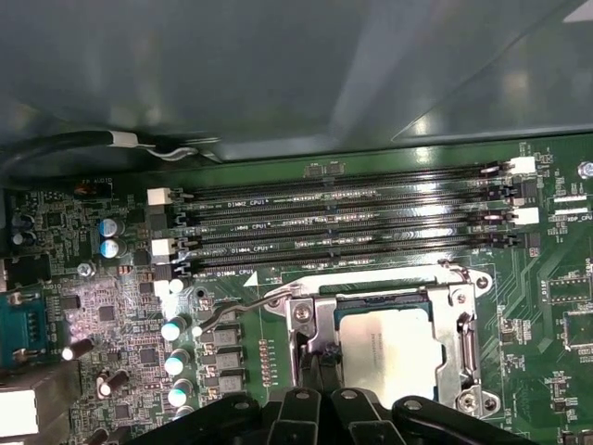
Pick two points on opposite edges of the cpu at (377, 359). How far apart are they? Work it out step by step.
Physical size ≈ 4.3 cm
Edge pixels: (343, 363), (441, 353)
Apparent size = √((441 − 343)² + (363 − 353)²) = 99 px
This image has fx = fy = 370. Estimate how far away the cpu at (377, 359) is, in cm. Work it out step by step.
Depth = focal length × physical size ÷ apparent size = 370 × 4.3 ÷ 99 = 16.1 cm
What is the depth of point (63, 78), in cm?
7.7
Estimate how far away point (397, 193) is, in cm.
16.4
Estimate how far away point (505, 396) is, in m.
0.168
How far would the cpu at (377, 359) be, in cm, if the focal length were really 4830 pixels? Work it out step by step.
Depth = focal length × physical size ÷ apparent size = 4830 × 4.3 ÷ 99 = 209.8 cm
